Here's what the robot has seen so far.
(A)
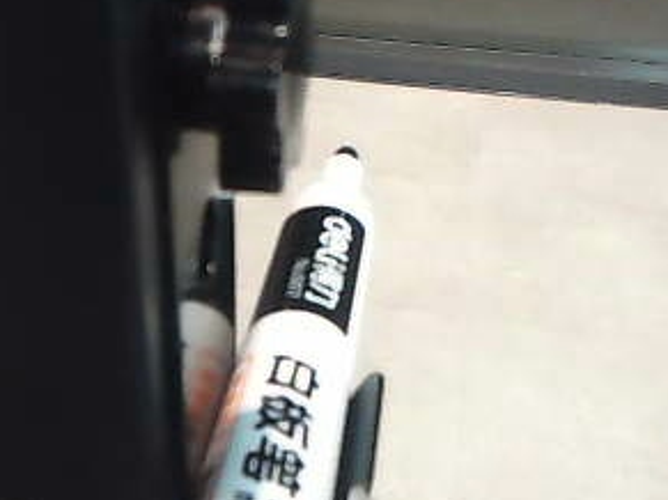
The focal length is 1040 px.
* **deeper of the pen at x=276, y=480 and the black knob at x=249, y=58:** pen
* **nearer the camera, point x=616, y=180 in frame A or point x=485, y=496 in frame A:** point x=485, y=496 in frame A
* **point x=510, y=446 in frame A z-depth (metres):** 1.3
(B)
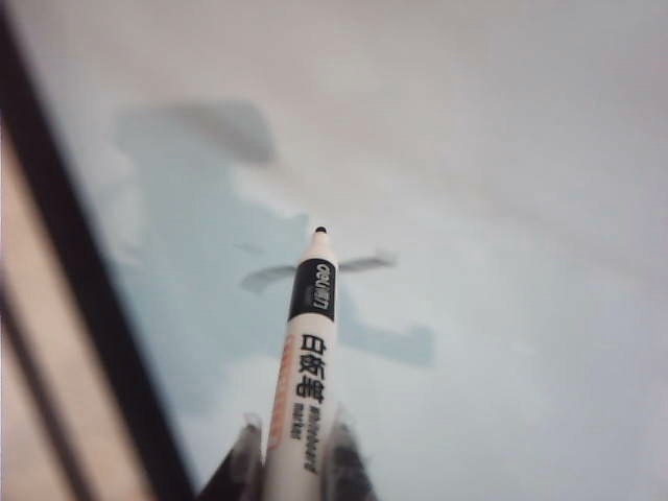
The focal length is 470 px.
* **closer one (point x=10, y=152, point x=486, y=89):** point x=10, y=152
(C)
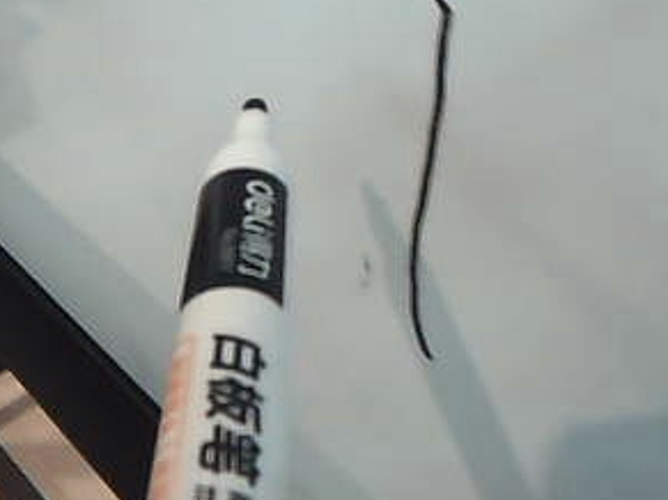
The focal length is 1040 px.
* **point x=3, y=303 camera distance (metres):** 0.5
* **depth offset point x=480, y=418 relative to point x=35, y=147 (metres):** -0.2
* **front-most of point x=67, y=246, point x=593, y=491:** point x=593, y=491
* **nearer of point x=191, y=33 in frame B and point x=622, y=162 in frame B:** point x=191, y=33 in frame B
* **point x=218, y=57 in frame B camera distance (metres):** 0.3
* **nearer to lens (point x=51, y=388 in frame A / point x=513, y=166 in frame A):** point x=51, y=388 in frame A
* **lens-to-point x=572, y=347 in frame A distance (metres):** 1.4
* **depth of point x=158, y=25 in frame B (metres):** 0.3
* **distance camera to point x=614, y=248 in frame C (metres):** 0.2
